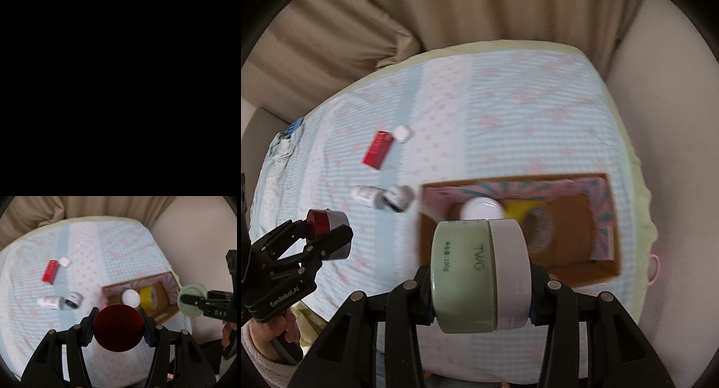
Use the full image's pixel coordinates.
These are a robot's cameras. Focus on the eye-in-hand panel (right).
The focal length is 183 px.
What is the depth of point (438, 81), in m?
0.458
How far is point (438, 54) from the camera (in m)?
0.501
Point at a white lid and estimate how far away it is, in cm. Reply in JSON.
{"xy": [512, 277], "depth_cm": 7.1}
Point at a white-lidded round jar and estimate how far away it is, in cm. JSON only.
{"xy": [482, 207], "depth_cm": 30.5}
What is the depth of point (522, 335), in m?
0.281
